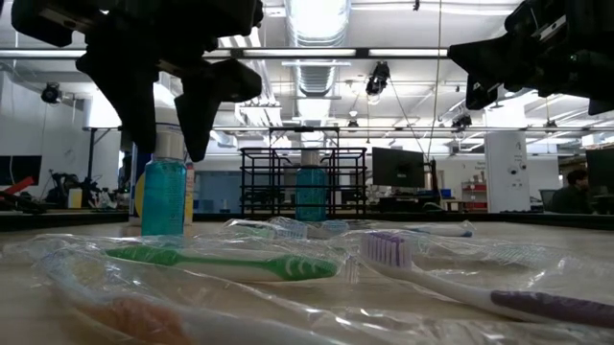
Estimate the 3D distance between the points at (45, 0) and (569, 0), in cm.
43.1
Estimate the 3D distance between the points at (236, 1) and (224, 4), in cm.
0.9
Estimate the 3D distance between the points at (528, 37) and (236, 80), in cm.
33.3
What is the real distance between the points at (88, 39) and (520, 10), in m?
0.48
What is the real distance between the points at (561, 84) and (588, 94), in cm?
4.5
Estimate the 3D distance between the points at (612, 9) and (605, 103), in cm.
11.0
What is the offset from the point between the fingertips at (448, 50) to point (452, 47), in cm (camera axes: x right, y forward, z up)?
0.2, -0.5, 0.1
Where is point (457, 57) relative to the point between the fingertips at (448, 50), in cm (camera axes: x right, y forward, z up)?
0.9, -0.4, -1.0
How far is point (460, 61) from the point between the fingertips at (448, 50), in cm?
2.0
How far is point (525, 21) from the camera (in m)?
0.40
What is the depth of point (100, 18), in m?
0.20
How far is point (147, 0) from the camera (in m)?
0.23
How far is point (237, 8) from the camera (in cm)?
22.9
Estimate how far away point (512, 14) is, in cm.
41.5
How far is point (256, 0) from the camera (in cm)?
25.1
